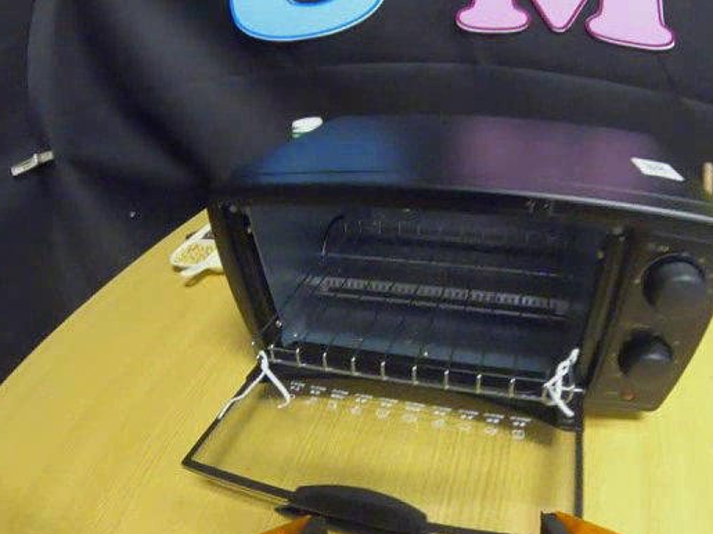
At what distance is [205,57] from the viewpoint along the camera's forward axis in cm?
76.2

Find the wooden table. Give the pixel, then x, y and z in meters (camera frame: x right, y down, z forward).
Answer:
[96,446], at (-0.265, 0.180, 0.358)

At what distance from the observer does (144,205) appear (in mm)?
933

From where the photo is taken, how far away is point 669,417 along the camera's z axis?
0.28 metres

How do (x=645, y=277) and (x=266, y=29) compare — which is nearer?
(x=645, y=277)

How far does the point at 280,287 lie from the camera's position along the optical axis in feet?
1.24

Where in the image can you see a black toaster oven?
[499, 266]

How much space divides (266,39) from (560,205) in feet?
2.39

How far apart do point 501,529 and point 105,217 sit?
3.282 ft

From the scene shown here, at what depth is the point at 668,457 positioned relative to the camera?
0.25 m

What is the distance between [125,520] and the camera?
10.92 inches

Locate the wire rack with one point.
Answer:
(429, 302)

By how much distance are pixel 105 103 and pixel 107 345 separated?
0.63 metres

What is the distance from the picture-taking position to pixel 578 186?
241 mm

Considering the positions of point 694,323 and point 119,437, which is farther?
point 119,437

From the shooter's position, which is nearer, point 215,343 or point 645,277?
point 645,277

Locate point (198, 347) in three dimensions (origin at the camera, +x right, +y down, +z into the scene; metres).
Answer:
(-0.175, 0.094, 0.471)

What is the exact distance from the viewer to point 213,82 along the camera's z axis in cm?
78.9

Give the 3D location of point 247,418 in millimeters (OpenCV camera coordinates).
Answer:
(-98, 143, 362)

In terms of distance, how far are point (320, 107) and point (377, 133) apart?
0.46m
